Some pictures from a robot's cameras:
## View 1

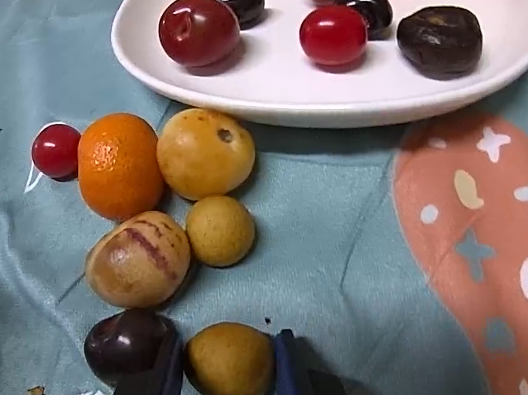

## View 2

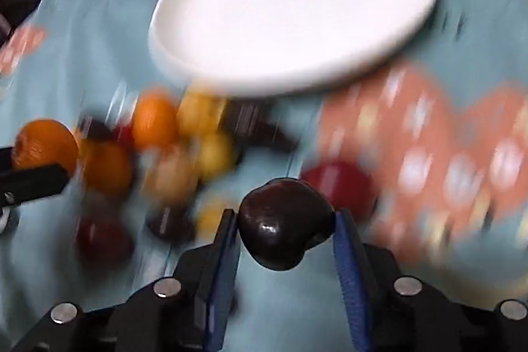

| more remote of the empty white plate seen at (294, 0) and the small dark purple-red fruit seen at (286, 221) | empty white plate |
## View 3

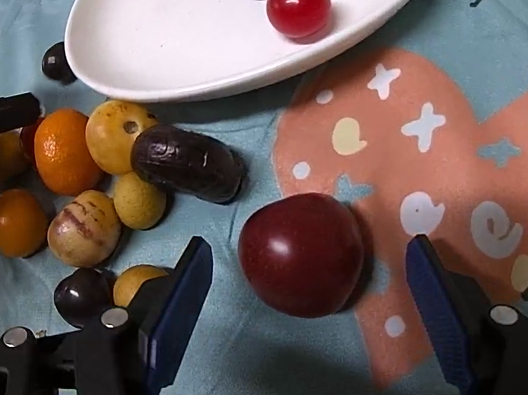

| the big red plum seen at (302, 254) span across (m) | 0.041 |
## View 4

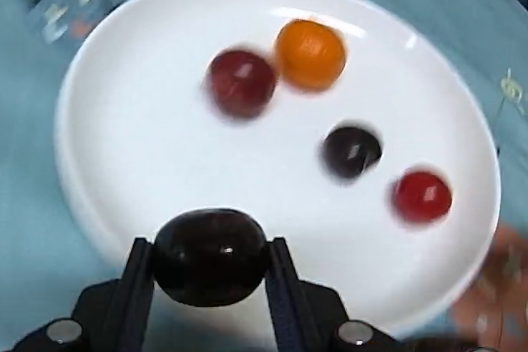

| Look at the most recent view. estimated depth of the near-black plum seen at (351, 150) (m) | 0.227 |
